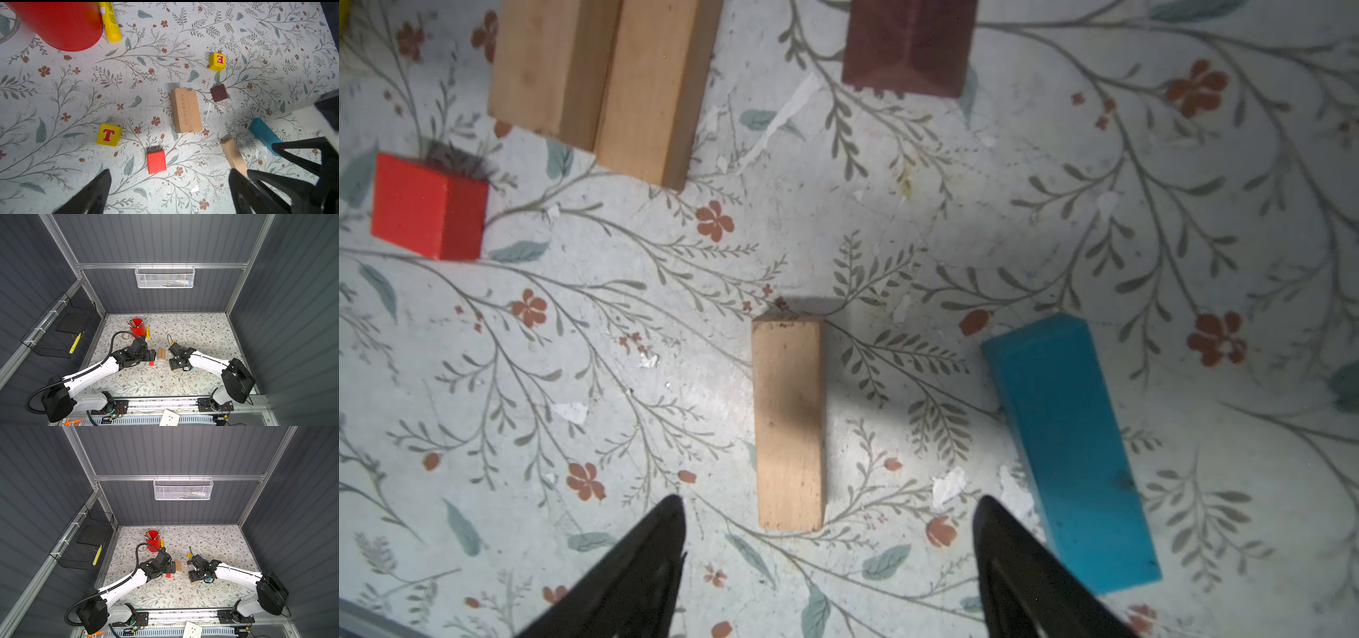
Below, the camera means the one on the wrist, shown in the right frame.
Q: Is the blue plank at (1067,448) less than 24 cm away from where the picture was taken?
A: yep
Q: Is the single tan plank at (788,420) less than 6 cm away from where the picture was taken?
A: nope
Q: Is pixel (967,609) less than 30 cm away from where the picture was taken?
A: yep
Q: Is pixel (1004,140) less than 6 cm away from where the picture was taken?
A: nope
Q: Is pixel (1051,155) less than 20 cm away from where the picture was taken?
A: yep
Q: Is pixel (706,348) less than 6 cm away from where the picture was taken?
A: nope
